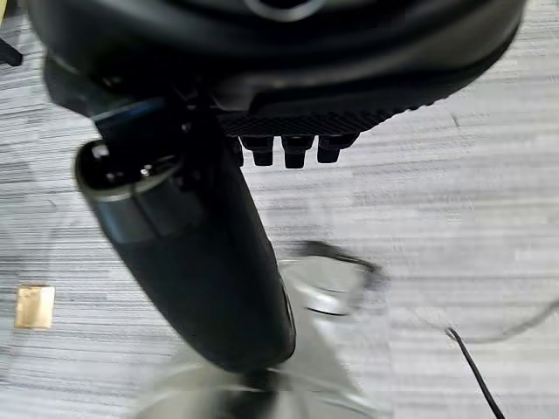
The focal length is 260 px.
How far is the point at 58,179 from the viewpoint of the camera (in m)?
0.779

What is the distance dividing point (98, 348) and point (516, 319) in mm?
960

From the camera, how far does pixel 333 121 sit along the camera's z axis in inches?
2.77

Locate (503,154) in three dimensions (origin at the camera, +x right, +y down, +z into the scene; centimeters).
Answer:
(49.3, -13.7, 57.5)

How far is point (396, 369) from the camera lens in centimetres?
56.6

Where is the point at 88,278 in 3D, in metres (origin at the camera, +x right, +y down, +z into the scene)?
(-0.505, 0.163, 0.701)

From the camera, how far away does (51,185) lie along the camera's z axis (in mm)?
778

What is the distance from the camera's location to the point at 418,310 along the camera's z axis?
57.1 cm

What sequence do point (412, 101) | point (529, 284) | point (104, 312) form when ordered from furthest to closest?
point (104, 312), point (529, 284), point (412, 101)

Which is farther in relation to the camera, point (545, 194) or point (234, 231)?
point (545, 194)

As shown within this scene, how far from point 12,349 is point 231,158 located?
1.017 meters

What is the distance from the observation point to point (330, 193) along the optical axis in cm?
62.7

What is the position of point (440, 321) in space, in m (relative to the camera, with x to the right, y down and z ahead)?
(0.347, 0.223, 0.564)

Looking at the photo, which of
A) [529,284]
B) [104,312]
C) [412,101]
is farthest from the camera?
[104,312]

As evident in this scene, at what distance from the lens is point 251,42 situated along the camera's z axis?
44 millimetres

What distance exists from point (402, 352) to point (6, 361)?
1014 mm

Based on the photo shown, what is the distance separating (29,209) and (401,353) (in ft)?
3.514

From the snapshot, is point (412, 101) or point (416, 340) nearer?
point (412, 101)

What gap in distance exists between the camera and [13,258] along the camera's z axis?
749mm

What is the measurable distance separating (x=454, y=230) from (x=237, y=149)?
0.629 meters

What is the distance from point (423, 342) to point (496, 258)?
0.236 meters

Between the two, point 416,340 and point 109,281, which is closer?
point 416,340

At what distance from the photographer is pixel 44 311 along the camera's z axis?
0.701 m
